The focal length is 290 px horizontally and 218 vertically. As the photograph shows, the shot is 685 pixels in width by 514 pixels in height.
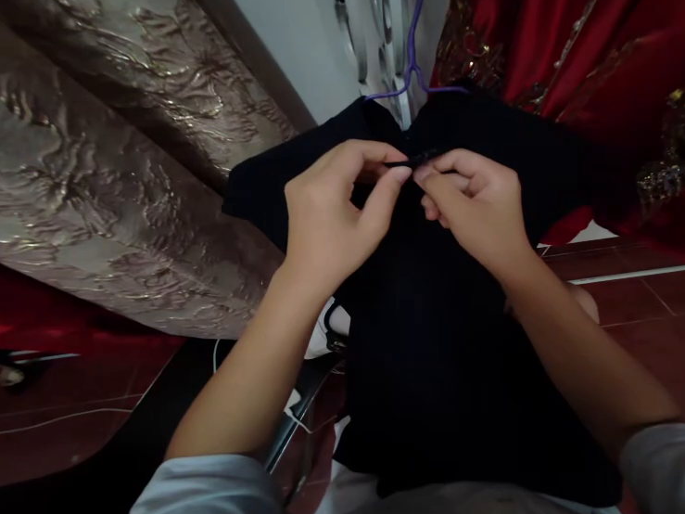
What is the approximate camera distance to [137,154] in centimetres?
37.0

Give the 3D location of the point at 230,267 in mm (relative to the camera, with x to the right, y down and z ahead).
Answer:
(-166, 24, 500)

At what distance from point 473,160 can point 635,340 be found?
1423 mm

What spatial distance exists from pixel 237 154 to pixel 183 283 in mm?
243

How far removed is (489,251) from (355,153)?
0.128 m

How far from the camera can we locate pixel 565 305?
192 mm

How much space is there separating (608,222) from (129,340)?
0.892 metres

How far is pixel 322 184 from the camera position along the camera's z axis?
188 mm

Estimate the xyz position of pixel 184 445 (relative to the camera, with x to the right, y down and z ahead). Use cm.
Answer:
(-11.8, 19.4, 24.9)

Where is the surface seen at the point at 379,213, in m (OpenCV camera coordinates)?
(0.028, -0.039, 0.207)

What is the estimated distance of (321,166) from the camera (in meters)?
0.191

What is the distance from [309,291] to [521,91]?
0.465 m

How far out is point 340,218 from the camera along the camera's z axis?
19.5 cm

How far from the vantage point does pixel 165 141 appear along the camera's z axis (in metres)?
0.449

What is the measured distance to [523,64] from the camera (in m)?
0.368

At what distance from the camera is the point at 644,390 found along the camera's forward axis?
0.616 feet

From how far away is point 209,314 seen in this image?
52.8 centimetres
